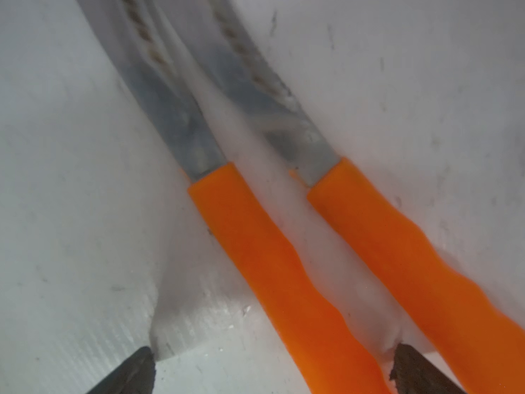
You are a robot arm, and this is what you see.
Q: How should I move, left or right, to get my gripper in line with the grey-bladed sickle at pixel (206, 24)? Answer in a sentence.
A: Pretty sure it's left.
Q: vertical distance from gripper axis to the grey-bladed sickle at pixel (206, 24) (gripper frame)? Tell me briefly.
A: 102 mm up in the tool frame.
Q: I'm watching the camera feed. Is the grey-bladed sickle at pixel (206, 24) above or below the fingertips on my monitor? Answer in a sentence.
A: The grey-bladed sickle at pixel (206, 24) appears above the fingertips in the shot.
